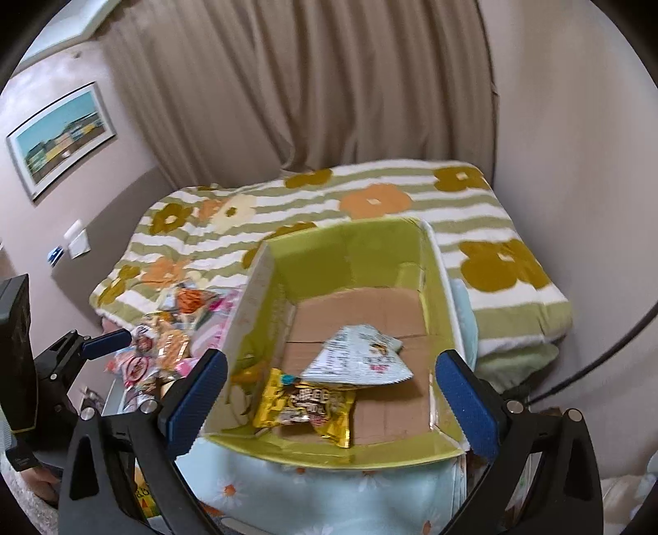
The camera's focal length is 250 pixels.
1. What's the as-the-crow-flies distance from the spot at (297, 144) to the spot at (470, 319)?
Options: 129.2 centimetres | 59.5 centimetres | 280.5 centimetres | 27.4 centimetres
129.2 centimetres
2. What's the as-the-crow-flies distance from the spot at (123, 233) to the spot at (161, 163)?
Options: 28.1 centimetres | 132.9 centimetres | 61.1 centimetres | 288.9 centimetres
61.1 centimetres
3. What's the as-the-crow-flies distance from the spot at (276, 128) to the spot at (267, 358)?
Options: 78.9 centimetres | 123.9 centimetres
123.9 centimetres
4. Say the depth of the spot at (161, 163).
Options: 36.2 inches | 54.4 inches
54.4 inches
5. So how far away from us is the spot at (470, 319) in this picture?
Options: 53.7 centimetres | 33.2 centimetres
33.2 centimetres
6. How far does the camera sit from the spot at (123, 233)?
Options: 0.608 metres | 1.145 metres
1.145 metres
